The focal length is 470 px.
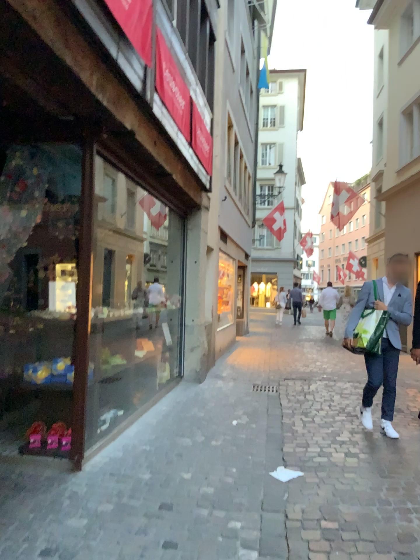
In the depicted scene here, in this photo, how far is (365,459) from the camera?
381cm

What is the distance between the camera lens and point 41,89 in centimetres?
281

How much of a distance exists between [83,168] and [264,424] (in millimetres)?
3056

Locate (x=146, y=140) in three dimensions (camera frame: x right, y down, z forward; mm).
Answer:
(-554, -1185, 4148)

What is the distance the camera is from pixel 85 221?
3.42m

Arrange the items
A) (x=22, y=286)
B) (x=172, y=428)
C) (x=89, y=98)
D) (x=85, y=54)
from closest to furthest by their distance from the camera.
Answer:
(x=85, y=54)
(x=89, y=98)
(x=22, y=286)
(x=172, y=428)

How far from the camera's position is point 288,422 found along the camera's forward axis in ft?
16.0

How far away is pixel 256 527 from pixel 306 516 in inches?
13.4

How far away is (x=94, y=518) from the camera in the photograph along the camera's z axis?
269 centimetres

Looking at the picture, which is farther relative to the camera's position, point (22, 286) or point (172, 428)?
point (172, 428)

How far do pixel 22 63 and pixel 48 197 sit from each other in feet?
6.19

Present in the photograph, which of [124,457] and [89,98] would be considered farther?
[124,457]

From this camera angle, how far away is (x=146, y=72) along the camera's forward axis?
359cm

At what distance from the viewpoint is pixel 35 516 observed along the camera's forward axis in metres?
2.70

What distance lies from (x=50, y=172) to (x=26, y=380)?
67.3 inches

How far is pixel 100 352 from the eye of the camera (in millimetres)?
4457

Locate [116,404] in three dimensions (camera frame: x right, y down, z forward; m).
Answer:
(-0.92, 1.29, 4.61)

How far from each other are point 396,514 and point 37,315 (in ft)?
9.46

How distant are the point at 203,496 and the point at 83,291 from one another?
163 cm

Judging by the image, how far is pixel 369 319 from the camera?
4441mm

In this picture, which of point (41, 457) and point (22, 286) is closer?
point (41, 457)

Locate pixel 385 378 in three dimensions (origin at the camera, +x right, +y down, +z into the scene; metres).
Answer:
(1.69, 1.00, 4.49)

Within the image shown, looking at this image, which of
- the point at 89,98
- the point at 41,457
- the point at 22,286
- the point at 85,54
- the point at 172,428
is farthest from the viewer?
the point at 172,428
